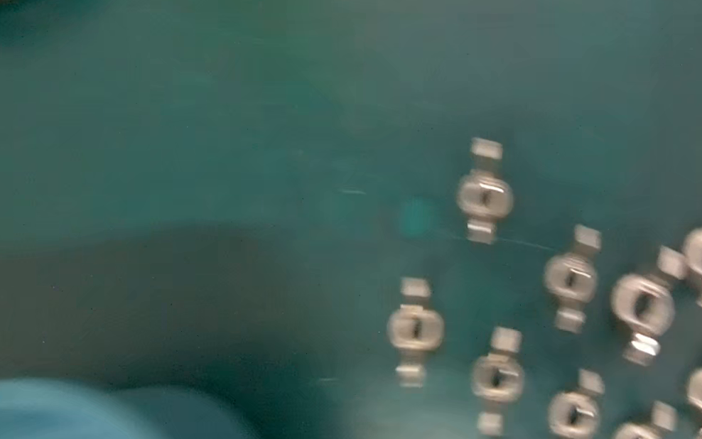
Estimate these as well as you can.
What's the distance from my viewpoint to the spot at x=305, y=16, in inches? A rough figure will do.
9
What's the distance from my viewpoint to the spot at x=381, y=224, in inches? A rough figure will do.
8
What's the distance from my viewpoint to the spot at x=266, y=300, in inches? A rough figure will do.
8
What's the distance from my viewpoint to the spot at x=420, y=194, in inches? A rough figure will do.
8
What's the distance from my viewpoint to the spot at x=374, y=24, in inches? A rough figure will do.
9
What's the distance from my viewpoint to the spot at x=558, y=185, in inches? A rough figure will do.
7
